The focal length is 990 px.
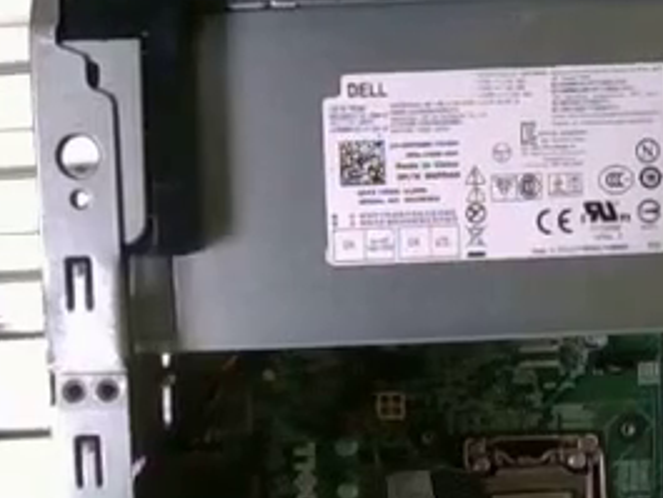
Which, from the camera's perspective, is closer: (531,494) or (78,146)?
(78,146)

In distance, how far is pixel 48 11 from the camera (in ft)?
0.686

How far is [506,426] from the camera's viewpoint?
1.209ft

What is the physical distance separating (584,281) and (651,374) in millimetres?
162

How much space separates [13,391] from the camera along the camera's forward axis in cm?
38.6

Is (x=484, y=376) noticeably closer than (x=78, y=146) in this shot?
No

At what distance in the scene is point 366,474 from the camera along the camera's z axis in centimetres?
36.8

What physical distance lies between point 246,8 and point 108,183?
0.162 feet

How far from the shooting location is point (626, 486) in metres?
0.368

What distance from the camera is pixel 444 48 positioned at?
0.220 meters

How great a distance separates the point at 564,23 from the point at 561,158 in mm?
30

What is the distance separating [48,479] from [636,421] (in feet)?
0.744

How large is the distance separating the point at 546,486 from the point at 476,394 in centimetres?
4.3

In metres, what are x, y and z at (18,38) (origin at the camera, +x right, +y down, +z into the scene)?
(-0.118, -0.079, 0.376)

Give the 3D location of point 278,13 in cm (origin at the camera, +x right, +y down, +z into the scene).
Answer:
(-1.2, -5.2, 22.0)

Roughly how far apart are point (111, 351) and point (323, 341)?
47 millimetres

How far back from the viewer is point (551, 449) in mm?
366

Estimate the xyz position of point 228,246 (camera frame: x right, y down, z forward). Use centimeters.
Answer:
(-2.3, -0.1, 22.3)

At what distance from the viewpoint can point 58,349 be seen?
8.29 inches

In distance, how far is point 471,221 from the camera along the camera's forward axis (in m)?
0.222
